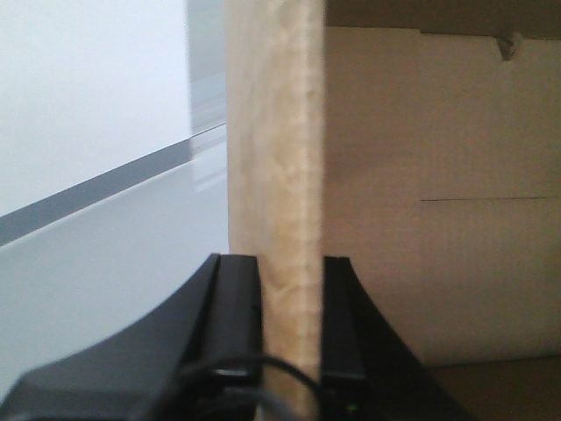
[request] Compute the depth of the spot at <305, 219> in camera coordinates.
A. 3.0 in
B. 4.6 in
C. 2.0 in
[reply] A. 3.0 in
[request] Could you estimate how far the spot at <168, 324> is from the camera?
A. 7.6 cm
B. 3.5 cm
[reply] A. 7.6 cm
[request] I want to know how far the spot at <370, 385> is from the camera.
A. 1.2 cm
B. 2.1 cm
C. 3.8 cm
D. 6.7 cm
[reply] D. 6.7 cm
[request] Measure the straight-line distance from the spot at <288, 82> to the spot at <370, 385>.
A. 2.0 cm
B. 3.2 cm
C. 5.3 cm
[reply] C. 5.3 cm
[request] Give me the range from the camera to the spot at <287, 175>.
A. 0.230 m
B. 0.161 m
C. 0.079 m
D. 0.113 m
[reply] C. 0.079 m
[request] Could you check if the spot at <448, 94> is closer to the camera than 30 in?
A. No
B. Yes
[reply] B. Yes
